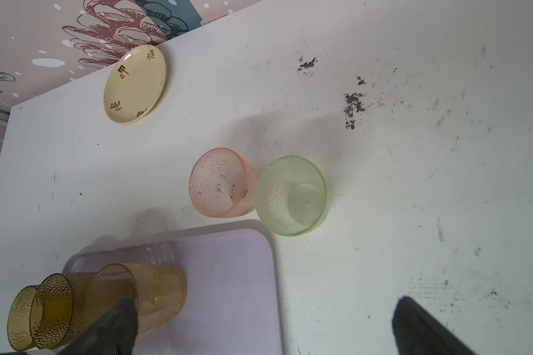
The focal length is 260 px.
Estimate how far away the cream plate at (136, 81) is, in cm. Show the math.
True size: about 15.0 cm
Opposite edges: (117, 122), (154, 46)
Size in pixels = sqrt((154 - 117)^2 + (122 - 46)^2) = 85 px
Distance from the camera = focal length * true size / size in pixels = 260 * 15.0 / 85 = 45.9 cm
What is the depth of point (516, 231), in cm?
24.4
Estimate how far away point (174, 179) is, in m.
0.414
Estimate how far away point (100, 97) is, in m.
0.542
